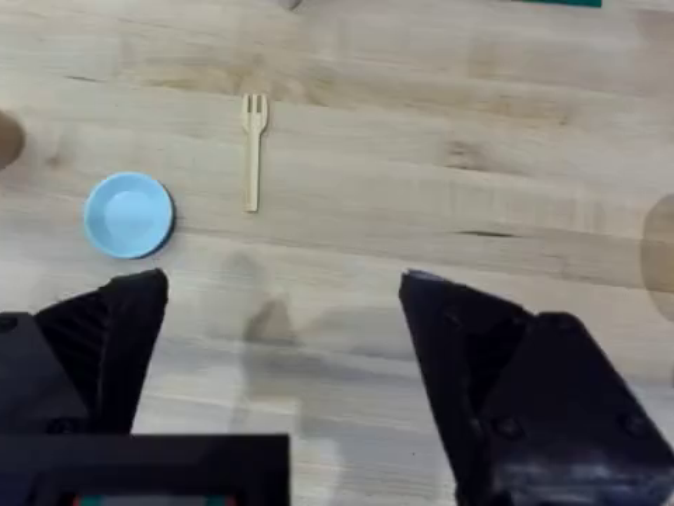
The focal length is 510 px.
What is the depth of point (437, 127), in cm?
47.8
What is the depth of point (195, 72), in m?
0.488
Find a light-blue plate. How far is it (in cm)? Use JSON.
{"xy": [129, 210], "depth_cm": 46.4}
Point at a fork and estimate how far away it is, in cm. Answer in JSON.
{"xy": [254, 107], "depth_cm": 47.9}
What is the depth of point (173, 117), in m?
0.482
